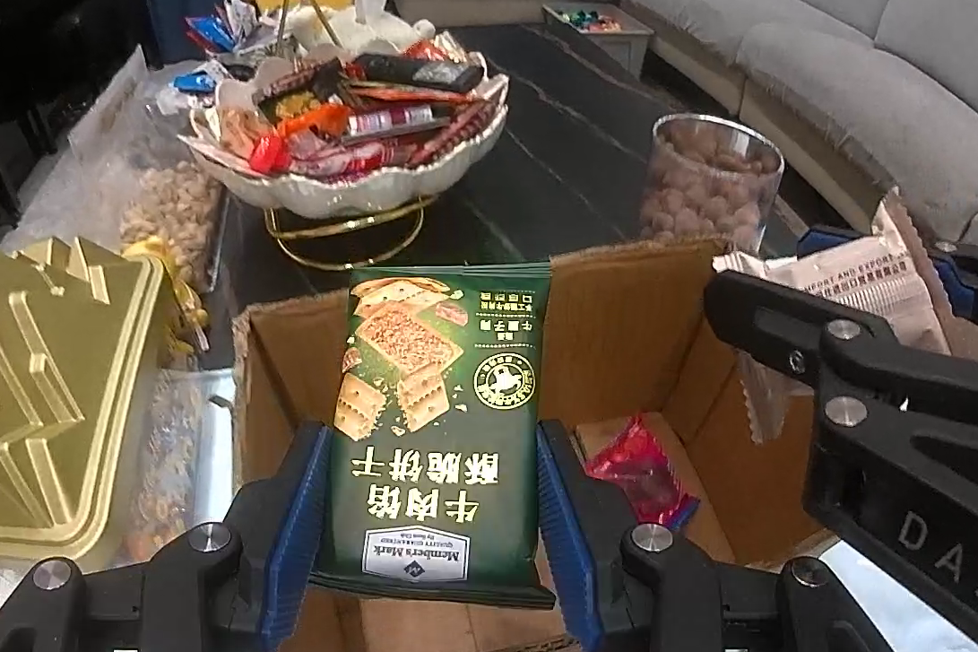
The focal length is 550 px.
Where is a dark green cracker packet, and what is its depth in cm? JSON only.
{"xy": [433, 443], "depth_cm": 11.1}
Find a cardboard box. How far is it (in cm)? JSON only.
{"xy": [632, 346], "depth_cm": 27.6}
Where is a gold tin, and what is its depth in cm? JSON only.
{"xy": [55, 329], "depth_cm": 23.0}
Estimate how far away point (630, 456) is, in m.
0.269
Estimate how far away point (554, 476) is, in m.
0.096
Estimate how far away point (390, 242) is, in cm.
48.4
